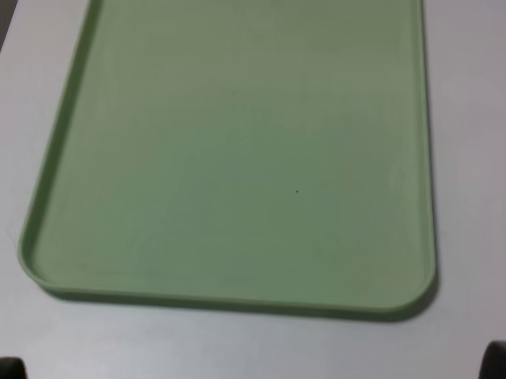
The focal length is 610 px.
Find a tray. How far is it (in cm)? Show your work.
Position in the image: (237, 159)
Opposite edges: (46, 158), (429, 158)
Size in pixels = 429 − 46 = 383 px
Actual size ≈ 27.0 cm
Distance = focal length × actual size / size in pixels = 610 × 27.0 / 383 = 43.0 cm
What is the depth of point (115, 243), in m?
0.417
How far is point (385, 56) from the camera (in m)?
0.472
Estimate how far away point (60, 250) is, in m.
0.418
